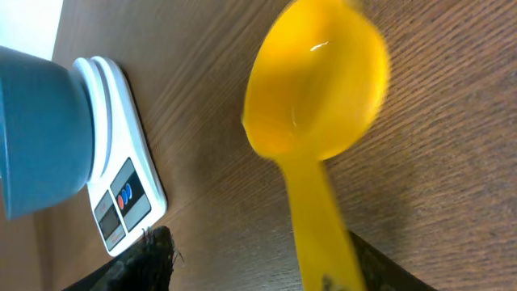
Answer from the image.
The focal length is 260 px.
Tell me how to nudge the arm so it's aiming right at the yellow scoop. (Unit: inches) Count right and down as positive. (+1, -2)
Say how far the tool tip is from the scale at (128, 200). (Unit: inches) 8
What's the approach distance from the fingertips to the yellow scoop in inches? 2
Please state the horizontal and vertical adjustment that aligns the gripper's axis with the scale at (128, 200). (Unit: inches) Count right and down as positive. (-5, +3)
